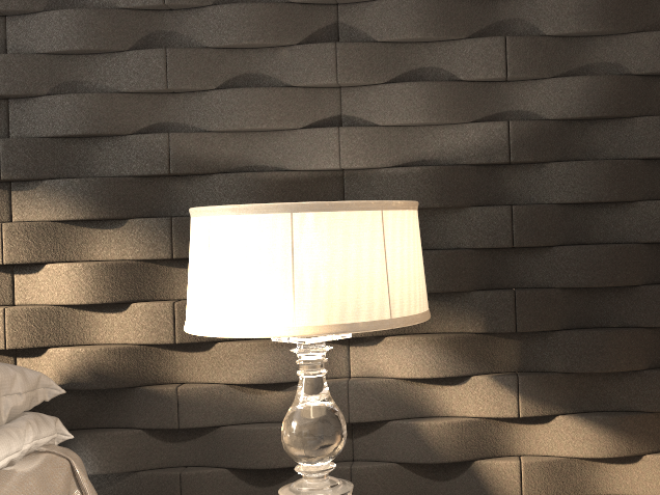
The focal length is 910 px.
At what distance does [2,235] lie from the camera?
2296mm

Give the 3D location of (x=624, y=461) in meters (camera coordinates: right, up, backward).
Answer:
(0.69, -0.51, -2.10)

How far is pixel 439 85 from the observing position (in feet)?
6.94

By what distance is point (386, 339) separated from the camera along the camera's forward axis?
2174 mm

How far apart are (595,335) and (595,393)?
5.9 inches

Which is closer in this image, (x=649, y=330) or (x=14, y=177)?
(x=649, y=330)

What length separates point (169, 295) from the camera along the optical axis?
7.47 feet

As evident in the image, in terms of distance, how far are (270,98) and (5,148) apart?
25.0 inches

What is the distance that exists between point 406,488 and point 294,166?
0.81 m

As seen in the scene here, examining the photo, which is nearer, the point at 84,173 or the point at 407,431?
the point at 407,431

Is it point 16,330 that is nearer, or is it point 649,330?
point 649,330

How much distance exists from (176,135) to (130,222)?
0.78ft

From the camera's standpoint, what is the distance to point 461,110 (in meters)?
2.12

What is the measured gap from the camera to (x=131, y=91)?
2.26 meters

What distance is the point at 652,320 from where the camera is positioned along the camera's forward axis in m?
2.06

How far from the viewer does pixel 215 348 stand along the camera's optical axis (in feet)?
7.36

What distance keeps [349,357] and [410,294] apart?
583mm

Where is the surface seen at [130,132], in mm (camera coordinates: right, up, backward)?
(-466, 274, -2256)

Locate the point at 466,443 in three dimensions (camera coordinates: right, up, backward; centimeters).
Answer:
(32, -46, -214)

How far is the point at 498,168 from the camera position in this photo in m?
2.14

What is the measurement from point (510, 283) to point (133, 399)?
3.06ft
